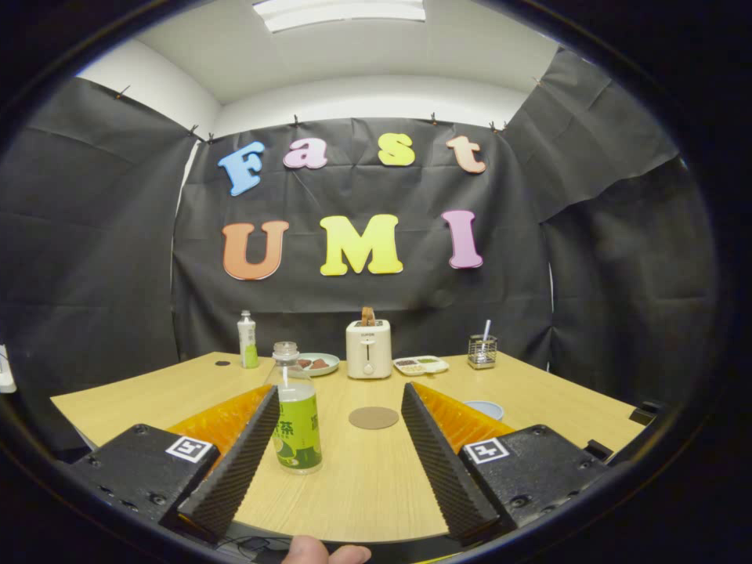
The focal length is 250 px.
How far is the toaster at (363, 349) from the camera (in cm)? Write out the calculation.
Physical size ≈ 11.6 cm
Opposite edges: (346, 350), (390, 348)
Size in pixels = sqrt((390 - 346)^2 + (350 - 348)^2) = 44 px
Depth = focal length * physical size / size in pixels = 250 * 11.6 / 44 = 65.9 cm
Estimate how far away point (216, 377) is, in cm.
59.8
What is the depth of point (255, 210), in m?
1.04
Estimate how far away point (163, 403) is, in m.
0.36
